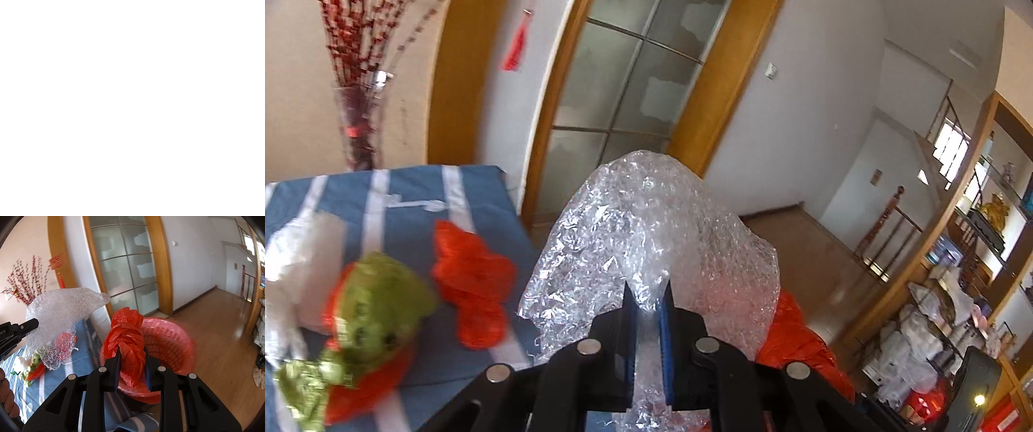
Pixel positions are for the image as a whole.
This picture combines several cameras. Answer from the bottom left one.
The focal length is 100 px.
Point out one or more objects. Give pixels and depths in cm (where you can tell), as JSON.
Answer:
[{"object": "red mesh basket", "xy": [173, 342]}, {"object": "scrunched red plastic bag", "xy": [127, 332], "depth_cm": 12.5}]

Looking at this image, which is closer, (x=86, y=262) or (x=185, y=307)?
(x=86, y=262)

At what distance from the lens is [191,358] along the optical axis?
0.702 feet

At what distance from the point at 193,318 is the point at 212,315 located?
454mm

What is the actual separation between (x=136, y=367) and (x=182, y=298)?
193.1 cm

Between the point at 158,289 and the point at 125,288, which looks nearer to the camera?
the point at 125,288

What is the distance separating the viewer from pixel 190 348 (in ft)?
0.80

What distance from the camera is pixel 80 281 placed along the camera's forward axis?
32.22 inches

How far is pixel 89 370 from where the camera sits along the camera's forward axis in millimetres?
237

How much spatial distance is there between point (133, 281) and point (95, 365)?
1.38 m

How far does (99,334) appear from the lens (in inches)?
46.20

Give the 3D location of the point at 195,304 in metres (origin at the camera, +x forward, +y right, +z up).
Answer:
(1.905, 1.387, 0.440)

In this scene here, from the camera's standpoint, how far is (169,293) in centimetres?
147.4

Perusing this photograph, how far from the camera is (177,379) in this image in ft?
0.22

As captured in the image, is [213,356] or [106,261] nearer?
[213,356]

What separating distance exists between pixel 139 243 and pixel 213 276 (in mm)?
2647

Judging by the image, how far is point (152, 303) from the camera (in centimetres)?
177.6

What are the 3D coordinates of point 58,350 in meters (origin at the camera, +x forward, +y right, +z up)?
(0.288, -0.263, -0.095)
